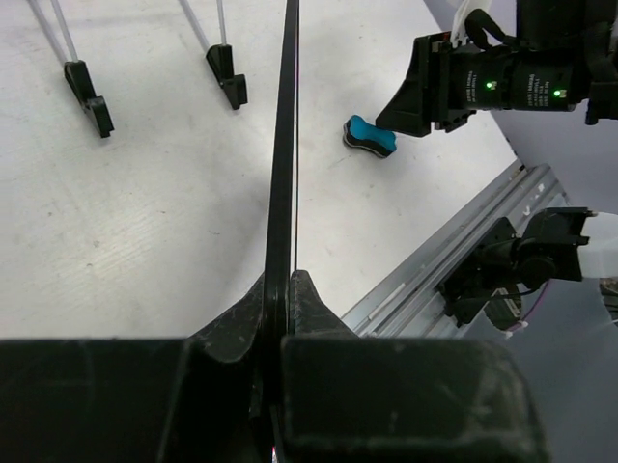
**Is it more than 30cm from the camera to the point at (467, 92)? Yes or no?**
Yes.

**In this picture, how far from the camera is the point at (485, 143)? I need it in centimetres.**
Approximately 64.3cm.

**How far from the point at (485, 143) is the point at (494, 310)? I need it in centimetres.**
That's roughly 28.3cm.

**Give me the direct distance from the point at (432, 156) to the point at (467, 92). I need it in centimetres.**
It comes to 19.9cm.

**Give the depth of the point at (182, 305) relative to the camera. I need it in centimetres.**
I'd say 36.3cm.

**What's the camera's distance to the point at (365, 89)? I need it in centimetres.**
Around 53.9cm.

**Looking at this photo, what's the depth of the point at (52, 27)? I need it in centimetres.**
Estimated at 36.3cm.

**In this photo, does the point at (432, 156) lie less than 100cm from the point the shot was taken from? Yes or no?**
Yes.

